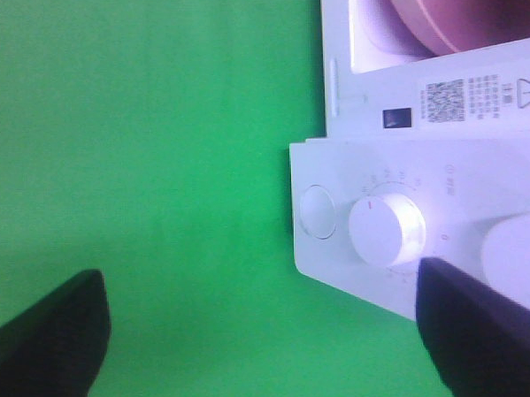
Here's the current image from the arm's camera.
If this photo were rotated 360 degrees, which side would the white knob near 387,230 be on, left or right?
Right

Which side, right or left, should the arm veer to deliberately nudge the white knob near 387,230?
Right

